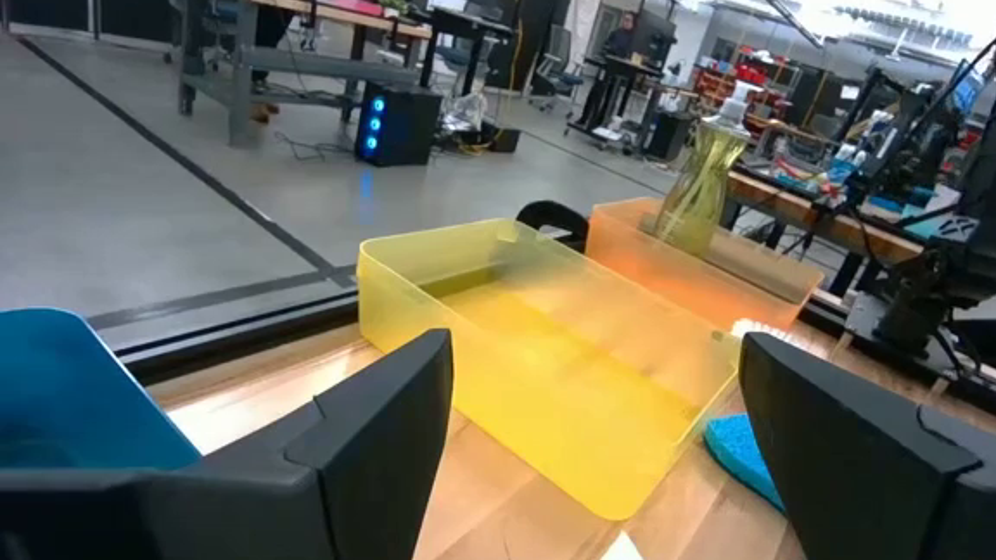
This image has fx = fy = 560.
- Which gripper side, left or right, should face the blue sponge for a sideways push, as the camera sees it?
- right
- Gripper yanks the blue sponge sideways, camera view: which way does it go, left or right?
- left
